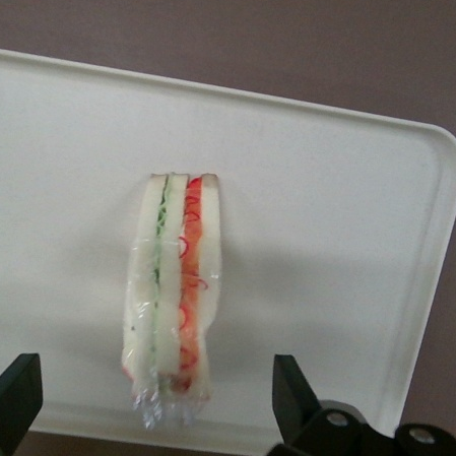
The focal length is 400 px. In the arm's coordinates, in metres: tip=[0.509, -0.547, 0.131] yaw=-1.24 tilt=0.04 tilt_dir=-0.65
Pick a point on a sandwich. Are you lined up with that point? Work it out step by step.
Sandwich: at (172, 290)
Spot straight below the gripper: (163, 316)
Offset right in the image ≈ 0.005 m
Offset up in the image ≈ 0.013 m
Image right, in the arm's axes = (cos(yaw), sin(yaw)) = (cos(-1.24), sin(-1.24)) = (0.325, -0.946)
Image up, in the arm's axes = (-sin(yaw), cos(yaw)) = (0.946, 0.325)
Move = offset right × image right + offset up × image up = 0.005 × (0.325, -0.946) + 0.013 × (0.946, 0.325) = (0.014, -0.001) m
New position = tip + move = (0.509, -0.547) + (0.014, -0.001) = (0.523, -0.548) m
Length of the move = √(0.014² + (-0.001)²) = 0.014 m
Lined up (within 0.02 m)? 0.014 < 0.02, so yes
